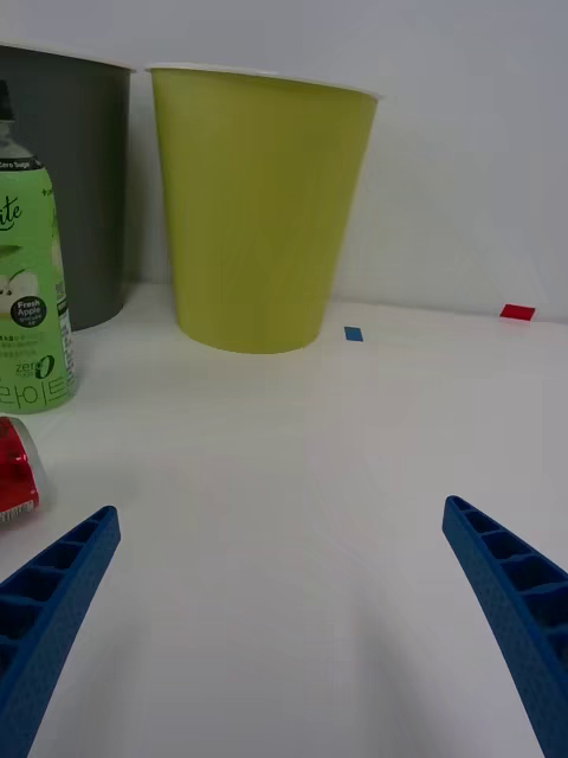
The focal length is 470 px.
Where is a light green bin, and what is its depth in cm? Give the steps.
Pixel: (257, 207)
Edges: (218, 348), (264, 75)
Apparent size = sqrt((264 - 218)^2 + (348 - 75)^2) = 277 px
Actual size ≈ 22.7 cm
Depth = focal length * actual size / apparent size = 470 * 22.7 / 277 = 38.5 cm
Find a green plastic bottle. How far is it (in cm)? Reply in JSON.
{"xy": [31, 286], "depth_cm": 29.1}
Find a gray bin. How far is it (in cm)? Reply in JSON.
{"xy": [71, 177], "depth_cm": 37.7}
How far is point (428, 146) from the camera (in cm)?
51.8
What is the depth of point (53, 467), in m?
0.286
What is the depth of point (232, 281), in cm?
41.0
